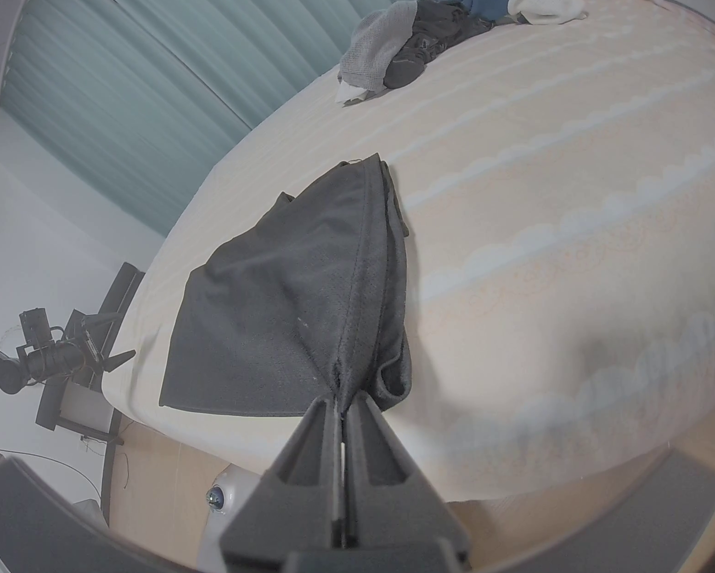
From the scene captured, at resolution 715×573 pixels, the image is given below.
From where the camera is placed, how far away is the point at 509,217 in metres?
0.120

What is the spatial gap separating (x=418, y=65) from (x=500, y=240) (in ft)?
1.172

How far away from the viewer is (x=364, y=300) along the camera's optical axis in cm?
11.9

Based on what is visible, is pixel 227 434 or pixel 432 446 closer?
pixel 432 446

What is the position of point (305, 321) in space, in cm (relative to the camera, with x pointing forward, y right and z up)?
(14.4, -3.2, -2.2)

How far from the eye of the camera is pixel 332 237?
0.541 ft

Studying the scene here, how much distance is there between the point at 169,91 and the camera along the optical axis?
98.3 centimetres

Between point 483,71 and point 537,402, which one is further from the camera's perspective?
point 483,71

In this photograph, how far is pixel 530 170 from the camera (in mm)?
125

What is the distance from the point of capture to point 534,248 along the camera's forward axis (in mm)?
105

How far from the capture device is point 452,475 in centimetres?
8.4

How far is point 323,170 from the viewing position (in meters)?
0.279

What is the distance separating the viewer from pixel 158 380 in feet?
0.885

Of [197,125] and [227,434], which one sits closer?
[227,434]

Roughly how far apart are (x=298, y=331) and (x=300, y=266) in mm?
48

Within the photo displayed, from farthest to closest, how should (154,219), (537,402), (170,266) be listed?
1. (154,219)
2. (170,266)
3. (537,402)

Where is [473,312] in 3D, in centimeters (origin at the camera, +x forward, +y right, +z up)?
(11.0, 5.6, -1.3)

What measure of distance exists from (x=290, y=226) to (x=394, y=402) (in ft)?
0.559

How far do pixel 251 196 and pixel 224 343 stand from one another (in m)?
0.318

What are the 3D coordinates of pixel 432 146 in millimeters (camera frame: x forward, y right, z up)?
(189, 70, 124)

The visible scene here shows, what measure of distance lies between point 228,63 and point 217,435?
1799 millimetres

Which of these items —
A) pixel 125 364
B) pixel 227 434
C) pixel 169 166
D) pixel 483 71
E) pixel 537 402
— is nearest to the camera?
pixel 537 402

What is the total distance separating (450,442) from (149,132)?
2.281 metres
